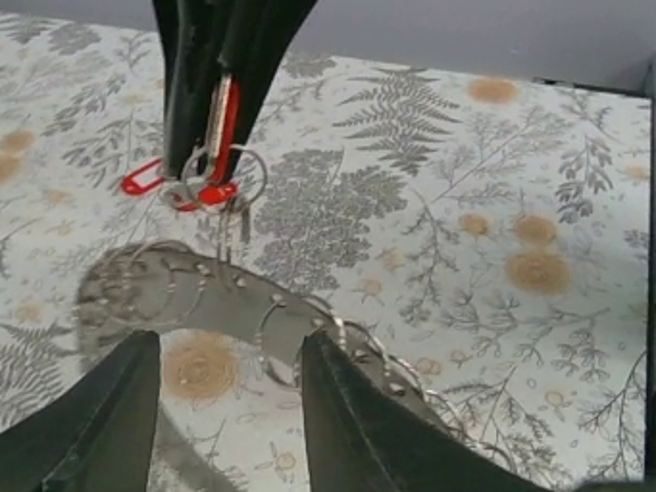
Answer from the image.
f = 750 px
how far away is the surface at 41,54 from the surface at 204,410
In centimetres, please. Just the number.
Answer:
45.4
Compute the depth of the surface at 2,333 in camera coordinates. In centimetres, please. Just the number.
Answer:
43.7
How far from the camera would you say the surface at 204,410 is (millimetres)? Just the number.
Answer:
401
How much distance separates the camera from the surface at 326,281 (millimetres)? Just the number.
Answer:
476
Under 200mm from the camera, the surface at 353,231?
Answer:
No.
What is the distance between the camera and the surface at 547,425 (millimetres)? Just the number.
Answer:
401
